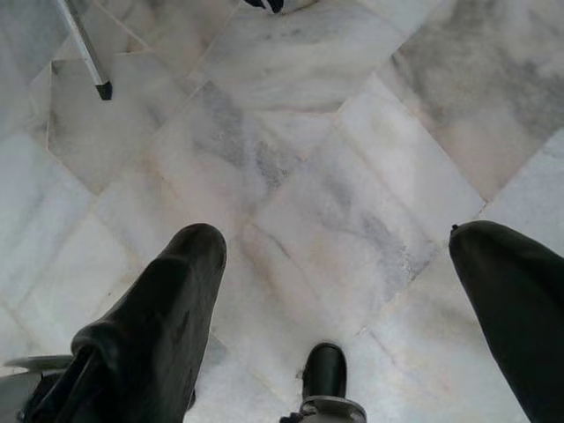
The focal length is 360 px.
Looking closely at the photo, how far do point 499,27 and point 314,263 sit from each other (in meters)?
0.55

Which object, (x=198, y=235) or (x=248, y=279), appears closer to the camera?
(x=198, y=235)

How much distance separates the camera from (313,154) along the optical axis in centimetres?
65.8

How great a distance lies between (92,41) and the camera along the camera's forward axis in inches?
30.99

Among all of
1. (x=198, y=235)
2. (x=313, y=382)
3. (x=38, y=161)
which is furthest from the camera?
(x=38, y=161)

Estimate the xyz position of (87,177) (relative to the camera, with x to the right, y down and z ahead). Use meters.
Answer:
(-0.400, -0.057, 0.720)

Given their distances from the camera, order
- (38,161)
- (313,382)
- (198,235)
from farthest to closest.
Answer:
(38,161), (313,382), (198,235)

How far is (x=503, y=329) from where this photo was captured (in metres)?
0.08

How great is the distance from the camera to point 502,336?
8.0 centimetres

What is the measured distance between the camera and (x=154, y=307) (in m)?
0.06

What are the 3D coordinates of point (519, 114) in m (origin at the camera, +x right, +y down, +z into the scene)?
(0.417, -0.162, 0.628)

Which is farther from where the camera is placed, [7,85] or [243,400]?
[7,85]

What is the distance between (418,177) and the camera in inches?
24.71

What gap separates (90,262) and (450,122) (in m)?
0.72

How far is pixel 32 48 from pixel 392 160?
839mm

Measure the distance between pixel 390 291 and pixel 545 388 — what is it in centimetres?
55.8

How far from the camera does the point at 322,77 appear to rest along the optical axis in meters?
0.68

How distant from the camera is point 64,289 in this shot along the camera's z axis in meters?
0.68

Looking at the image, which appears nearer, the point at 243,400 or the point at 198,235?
the point at 198,235

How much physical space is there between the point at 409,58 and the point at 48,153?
0.76 meters

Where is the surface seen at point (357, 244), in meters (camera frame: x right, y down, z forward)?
(0.129, 0.068, 0.623)

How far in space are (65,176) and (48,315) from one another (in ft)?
0.91

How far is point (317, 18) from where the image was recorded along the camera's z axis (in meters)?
0.70
